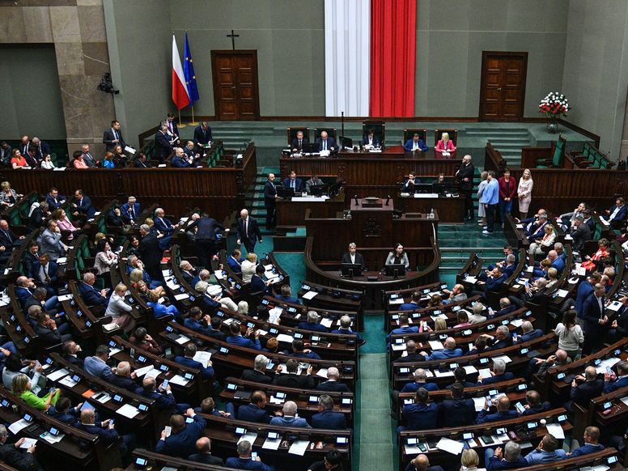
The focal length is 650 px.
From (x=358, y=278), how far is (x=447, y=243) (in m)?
3.13

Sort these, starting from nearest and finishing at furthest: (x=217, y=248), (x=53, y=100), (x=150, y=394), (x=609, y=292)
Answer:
(x=150, y=394) < (x=609, y=292) < (x=217, y=248) < (x=53, y=100)

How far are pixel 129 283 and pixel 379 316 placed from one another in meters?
4.38

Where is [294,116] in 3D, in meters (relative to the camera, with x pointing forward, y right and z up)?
(21.45, -0.62, 3.87)

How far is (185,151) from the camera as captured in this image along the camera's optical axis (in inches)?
654

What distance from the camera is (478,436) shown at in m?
7.24

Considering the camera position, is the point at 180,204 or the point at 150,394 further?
the point at 180,204

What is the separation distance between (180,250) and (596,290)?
26.8 feet

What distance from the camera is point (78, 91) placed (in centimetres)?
1818

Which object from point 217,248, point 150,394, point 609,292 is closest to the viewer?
point 150,394

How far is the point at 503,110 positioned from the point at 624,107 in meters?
4.72

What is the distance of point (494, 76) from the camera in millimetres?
20623

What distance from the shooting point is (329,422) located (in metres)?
7.57

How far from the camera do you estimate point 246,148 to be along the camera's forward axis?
17.5m

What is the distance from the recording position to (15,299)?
406 inches

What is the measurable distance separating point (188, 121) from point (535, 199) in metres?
11.5

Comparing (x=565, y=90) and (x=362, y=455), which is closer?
(x=362, y=455)

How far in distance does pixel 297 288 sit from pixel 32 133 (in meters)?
10.7

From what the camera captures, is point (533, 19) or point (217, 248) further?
point (533, 19)

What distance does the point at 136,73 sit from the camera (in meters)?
18.6

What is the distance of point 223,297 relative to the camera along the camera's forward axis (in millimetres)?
11131

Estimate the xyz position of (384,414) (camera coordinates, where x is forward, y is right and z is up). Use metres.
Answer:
(9.05, 0.99, -2.48)

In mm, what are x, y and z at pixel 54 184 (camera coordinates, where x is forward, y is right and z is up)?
(15745, -5943, 1174)
